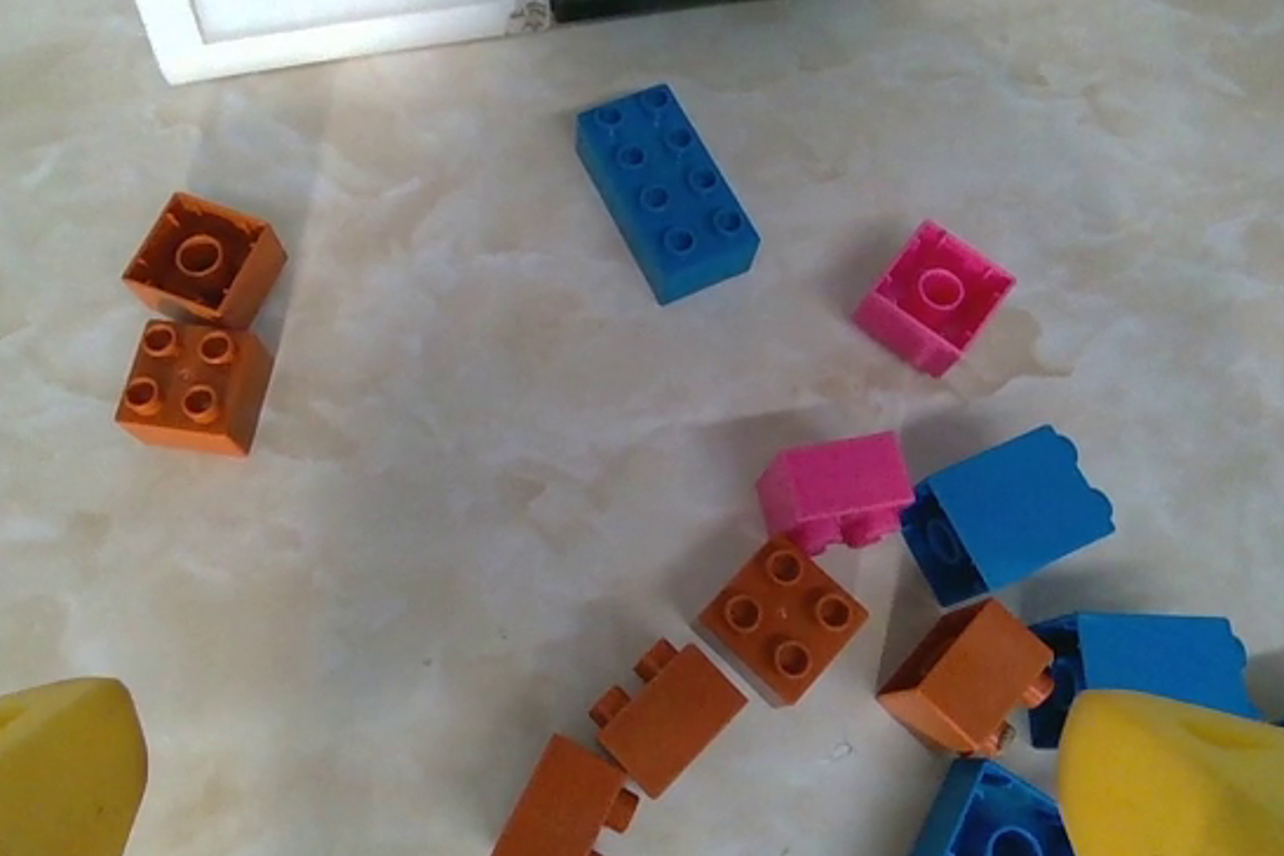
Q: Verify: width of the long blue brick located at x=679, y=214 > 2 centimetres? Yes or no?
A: yes
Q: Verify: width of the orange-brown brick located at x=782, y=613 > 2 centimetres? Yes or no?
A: yes
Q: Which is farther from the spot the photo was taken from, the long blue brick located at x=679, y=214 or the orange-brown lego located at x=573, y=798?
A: the long blue brick
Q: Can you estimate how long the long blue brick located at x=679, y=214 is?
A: 6.5 centimetres
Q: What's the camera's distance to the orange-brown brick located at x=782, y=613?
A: 23.4 centimetres
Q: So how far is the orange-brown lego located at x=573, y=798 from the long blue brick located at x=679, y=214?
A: 16.3 centimetres
